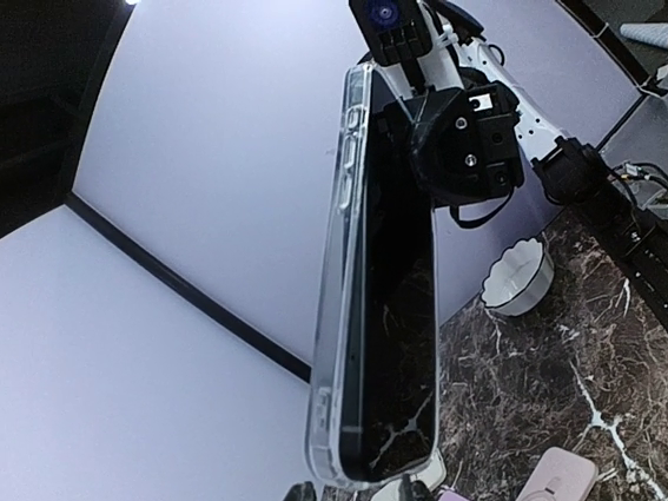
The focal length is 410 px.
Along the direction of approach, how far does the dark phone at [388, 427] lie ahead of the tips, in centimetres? 2.4cm
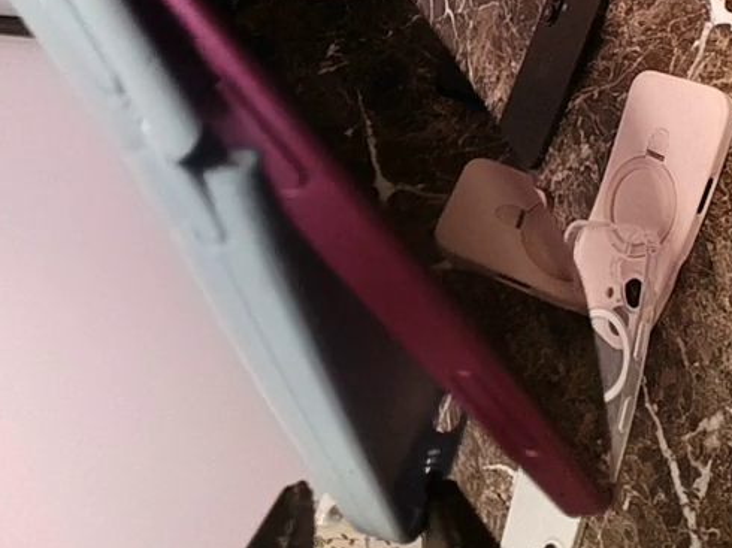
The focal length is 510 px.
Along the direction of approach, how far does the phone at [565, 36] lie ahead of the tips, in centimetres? 30.7cm
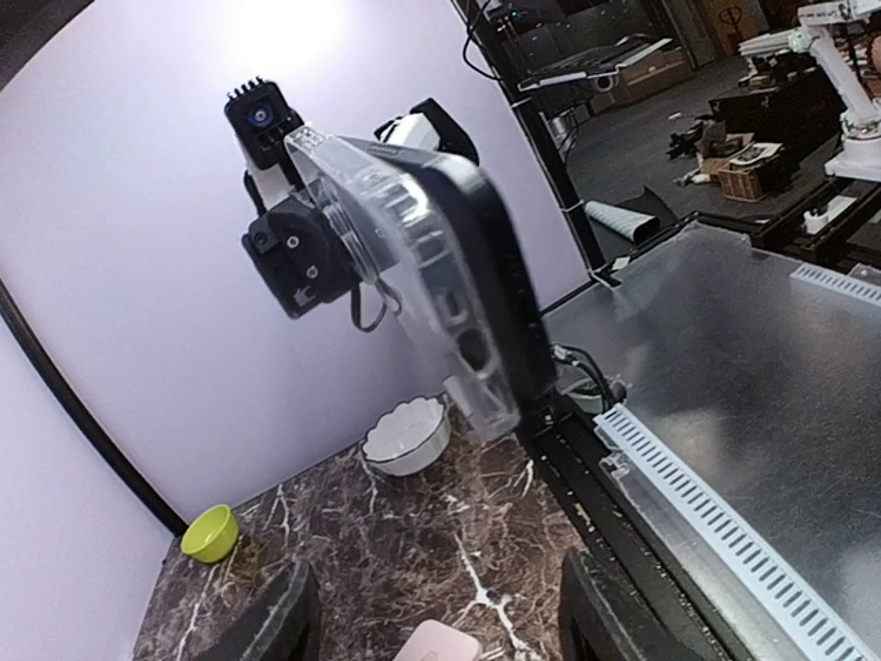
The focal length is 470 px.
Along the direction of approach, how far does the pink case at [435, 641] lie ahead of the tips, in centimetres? 16.3cm
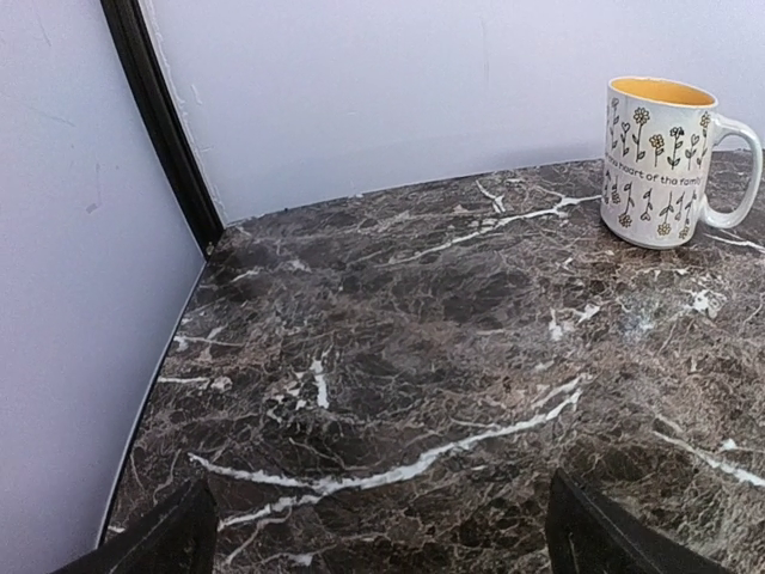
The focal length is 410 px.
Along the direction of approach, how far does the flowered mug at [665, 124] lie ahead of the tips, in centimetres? 17.1cm
